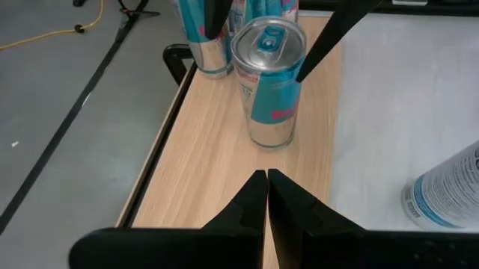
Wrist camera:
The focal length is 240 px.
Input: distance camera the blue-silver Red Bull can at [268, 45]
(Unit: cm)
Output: 16.8 cm.
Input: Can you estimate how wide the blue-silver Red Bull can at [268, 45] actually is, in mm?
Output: 48 mm.
